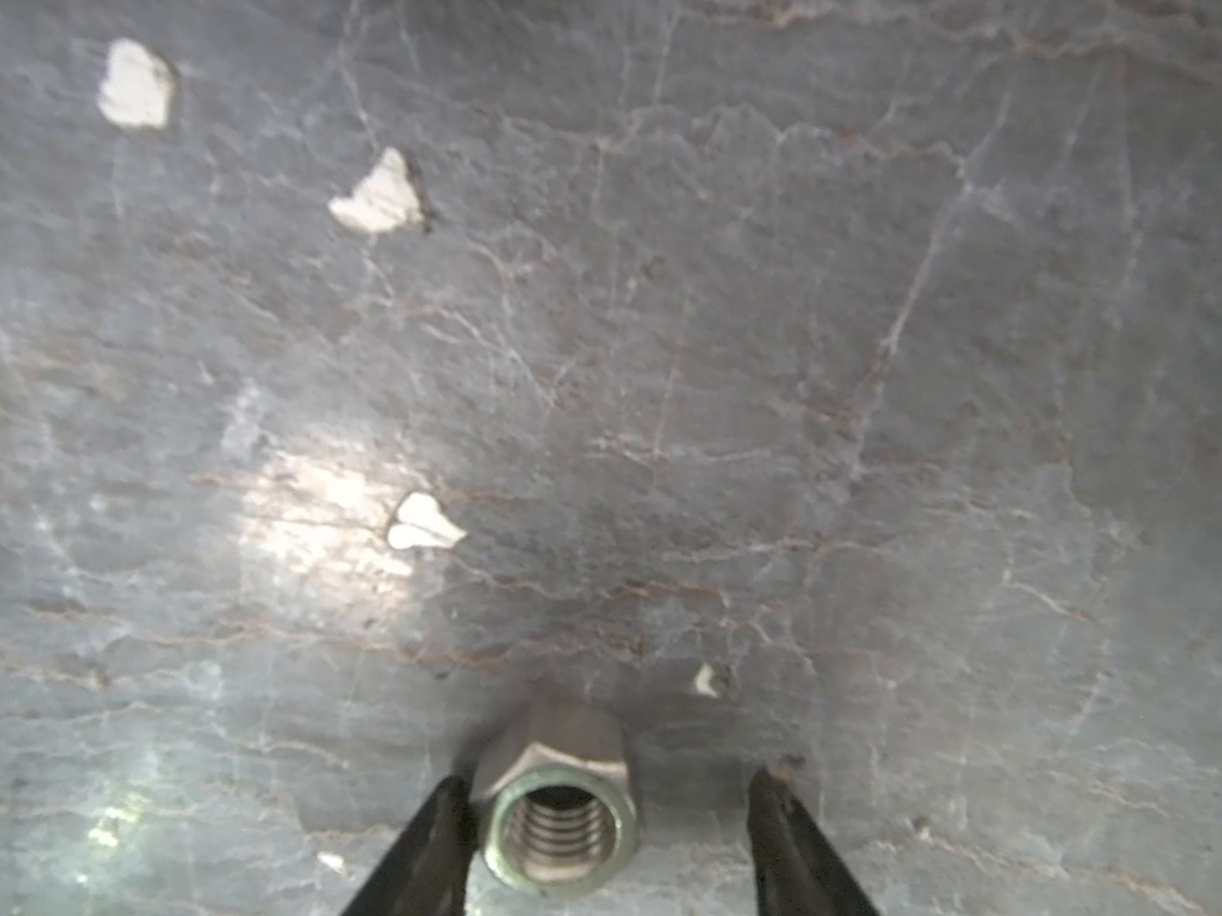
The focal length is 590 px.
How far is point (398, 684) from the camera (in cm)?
9.1
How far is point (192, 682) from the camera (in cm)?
8.9
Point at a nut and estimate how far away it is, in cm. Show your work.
Location: (554, 795)
Opposite edges: (478, 815), (632, 784)
Apparent size = sqrt((632 - 478)**2 + (815 - 784)**2) = 157 px
Real size ~ 2.4 cm
Depth = focal length * real size / apparent size = 590 * 2.4 / 157 = 9.0 cm
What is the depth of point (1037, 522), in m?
0.090
